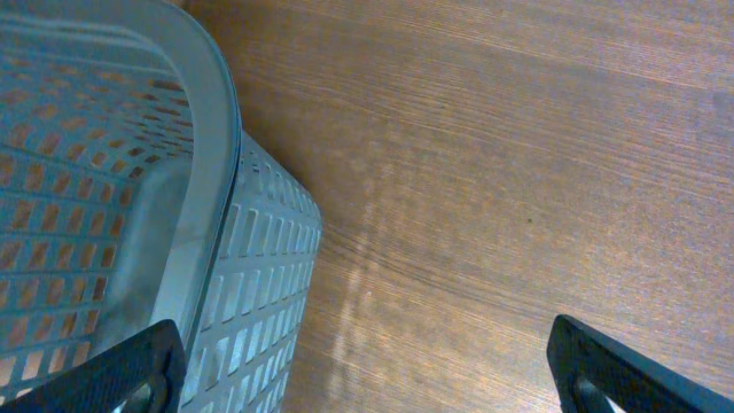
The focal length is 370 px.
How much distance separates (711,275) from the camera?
1.123 ft

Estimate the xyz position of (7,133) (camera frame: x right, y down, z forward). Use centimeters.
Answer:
(-27.9, -5.7, 28.4)

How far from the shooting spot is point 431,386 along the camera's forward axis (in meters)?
0.377

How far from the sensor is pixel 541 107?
0.392m

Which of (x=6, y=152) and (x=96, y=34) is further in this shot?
(x=6, y=152)

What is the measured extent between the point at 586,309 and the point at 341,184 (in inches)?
11.05

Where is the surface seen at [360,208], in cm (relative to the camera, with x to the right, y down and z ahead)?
(-0.9, 0.1, 41.5)

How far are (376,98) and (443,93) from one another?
0.075m

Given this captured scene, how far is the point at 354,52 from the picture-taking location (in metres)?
0.442

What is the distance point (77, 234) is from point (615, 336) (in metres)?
0.540

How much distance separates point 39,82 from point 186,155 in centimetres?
16.7

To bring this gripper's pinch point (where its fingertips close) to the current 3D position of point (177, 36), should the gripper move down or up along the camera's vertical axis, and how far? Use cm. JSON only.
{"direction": "up", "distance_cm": 11.0}

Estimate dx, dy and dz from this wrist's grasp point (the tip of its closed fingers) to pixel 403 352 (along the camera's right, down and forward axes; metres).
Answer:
(0.036, 0.117, 0.291)

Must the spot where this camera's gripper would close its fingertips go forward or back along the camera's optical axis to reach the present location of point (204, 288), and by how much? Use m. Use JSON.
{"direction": "forward", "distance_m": 0.056}

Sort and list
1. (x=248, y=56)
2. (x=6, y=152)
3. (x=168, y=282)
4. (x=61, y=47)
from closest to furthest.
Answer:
(x=168, y=282) → (x=61, y=47) → (x=6, y=152) → (x=248, y=56)

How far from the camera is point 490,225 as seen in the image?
386 millimetres

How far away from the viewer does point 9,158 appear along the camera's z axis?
0.976 ft

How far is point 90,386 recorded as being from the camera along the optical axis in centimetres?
6.6

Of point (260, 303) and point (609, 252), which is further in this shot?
point (609, 252)

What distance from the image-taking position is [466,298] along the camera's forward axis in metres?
0.381

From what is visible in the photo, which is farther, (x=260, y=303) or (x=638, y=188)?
(x=638, y=188)

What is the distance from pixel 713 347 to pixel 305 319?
390mm

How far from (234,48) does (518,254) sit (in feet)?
1.385

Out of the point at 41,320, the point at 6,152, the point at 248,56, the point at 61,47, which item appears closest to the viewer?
the point at 61,47

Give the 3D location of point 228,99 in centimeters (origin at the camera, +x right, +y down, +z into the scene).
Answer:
(-5.8, -4.5, 15.5)

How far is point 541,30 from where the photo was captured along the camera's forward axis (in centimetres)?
40.3

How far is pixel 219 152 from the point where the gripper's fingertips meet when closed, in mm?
101
